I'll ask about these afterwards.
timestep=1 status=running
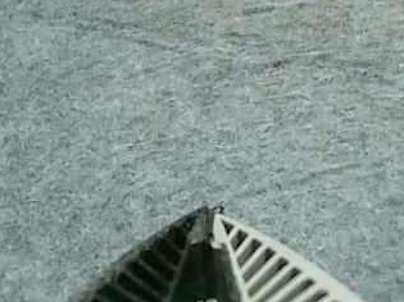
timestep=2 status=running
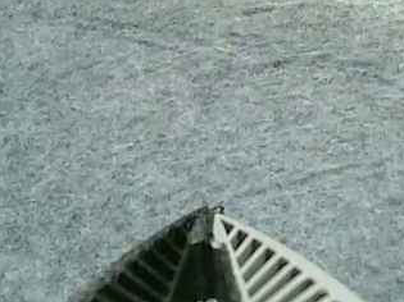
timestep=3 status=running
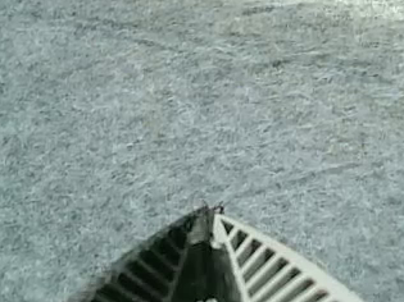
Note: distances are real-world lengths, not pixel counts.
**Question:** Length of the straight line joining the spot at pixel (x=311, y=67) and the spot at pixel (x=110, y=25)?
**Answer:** 8.2cm

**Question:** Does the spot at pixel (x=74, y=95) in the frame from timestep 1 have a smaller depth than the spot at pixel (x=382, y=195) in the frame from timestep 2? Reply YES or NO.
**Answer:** NO

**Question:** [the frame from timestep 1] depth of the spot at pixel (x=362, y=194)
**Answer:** 18.9cm

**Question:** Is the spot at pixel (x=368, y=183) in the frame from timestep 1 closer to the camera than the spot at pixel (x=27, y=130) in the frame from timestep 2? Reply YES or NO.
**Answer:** YES

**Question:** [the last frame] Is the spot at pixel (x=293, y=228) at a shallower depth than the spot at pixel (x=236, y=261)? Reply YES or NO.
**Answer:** NO

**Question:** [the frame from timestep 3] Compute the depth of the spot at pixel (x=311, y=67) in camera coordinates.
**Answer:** 21.1cm

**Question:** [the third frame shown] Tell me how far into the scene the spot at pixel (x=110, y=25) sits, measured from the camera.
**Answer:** 23.3cm

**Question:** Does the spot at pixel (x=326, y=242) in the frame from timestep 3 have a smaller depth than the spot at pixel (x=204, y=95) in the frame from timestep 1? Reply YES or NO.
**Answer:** YES

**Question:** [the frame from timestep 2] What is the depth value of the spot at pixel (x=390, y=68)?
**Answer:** 20.5cm

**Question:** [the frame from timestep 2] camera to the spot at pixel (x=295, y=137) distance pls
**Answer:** 20.1cm

